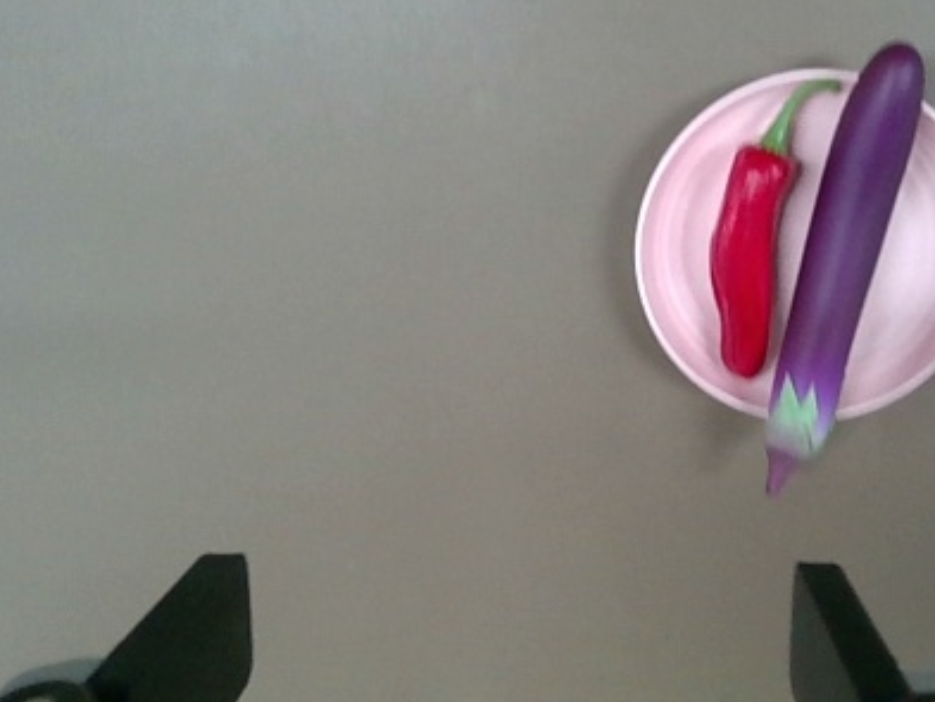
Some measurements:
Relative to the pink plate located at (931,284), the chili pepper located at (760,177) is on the left in the image.
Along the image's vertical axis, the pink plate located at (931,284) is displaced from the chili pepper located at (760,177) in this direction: down.
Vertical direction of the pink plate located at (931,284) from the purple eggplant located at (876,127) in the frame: down
